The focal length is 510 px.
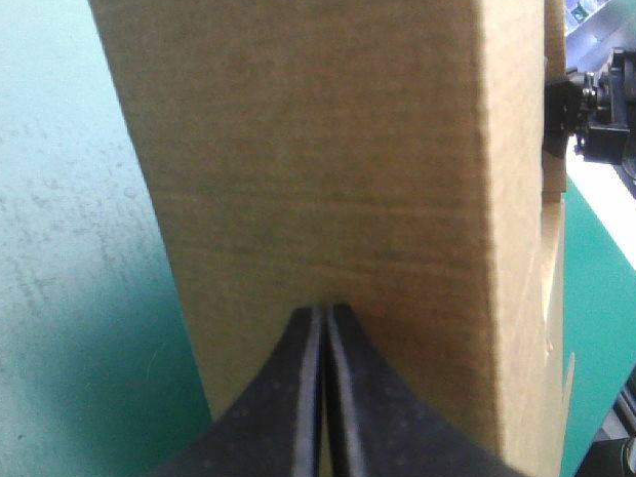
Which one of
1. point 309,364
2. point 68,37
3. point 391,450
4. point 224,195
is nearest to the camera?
point 391,450

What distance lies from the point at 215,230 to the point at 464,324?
0.069 meters

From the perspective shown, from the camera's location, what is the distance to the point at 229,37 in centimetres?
10.9

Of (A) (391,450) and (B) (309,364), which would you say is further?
(B) (309,364)

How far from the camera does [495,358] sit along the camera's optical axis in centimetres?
10.7

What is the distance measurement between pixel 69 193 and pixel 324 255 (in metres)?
0.269

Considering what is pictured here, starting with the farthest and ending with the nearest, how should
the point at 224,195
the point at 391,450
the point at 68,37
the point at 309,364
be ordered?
the point at 68,37, the point at 224,195, the point at 309,364, the point at 391,450

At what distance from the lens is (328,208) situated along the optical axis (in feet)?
0.369

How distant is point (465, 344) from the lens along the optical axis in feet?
0.349

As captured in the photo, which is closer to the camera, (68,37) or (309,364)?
(309,364)

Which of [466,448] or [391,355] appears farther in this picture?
[391,355]

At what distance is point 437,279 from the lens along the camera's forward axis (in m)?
0.104

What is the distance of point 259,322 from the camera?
0.468ft

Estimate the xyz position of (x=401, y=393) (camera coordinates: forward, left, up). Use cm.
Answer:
(8.1, -1.3, -2.4)

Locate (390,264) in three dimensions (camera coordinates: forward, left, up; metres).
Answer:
(0.109, -0.016, -0.005)

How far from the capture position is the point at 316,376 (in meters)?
0.091

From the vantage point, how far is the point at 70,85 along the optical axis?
1.170ft

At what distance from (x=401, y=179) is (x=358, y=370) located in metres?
0.037

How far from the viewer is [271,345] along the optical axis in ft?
0.468

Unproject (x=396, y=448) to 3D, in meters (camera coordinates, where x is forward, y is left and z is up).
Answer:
(0.066, -0.010, -0.026)

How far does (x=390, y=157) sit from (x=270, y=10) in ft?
0.126

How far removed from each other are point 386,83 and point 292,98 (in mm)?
22
